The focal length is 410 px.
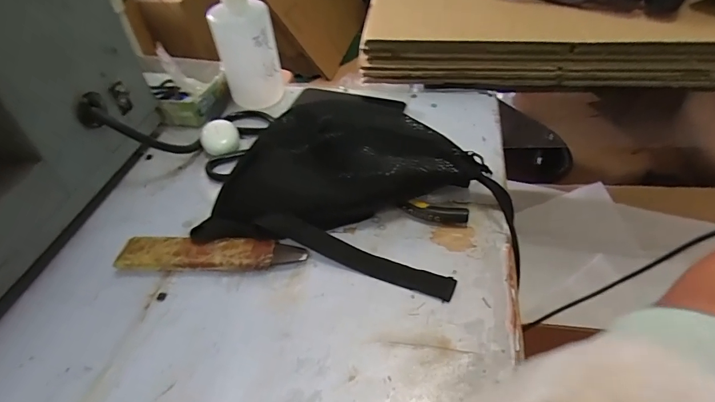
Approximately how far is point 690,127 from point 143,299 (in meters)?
1.096

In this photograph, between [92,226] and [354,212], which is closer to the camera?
[354,212]

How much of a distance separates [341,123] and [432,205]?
0.127 metres

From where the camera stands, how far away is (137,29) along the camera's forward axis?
1818mm

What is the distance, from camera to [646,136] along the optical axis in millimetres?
950

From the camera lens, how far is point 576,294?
0.726m

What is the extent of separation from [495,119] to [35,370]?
0.565 meters

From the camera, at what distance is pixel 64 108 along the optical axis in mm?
429

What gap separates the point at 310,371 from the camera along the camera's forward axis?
33.2 centimetres

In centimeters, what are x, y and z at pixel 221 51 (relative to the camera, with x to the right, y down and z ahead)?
(-19.0, -20.9, 57.5)

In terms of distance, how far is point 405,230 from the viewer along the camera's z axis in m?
0.432

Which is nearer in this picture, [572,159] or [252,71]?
[252,71]

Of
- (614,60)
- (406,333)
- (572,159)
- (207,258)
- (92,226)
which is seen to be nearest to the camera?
(406,333)

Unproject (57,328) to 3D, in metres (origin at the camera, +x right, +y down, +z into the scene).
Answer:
(-0.279, 0.118, 0.382)

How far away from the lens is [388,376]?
32.4 cm

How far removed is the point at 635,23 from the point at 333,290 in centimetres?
58.7

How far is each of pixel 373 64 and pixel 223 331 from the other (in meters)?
0.433

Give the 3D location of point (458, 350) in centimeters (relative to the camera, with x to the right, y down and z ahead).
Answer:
(8.3, 12.2, 33.6)

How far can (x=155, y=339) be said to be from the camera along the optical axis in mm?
360

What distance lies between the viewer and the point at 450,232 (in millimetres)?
422

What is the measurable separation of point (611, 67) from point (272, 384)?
586 mm

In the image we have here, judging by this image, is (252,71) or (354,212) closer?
(354,212)

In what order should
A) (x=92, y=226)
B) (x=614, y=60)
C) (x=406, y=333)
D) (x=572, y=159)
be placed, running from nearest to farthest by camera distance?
(x=406, y=333) < (x=92, y=226) < (x=614, y=60) < (x=572, y=159)
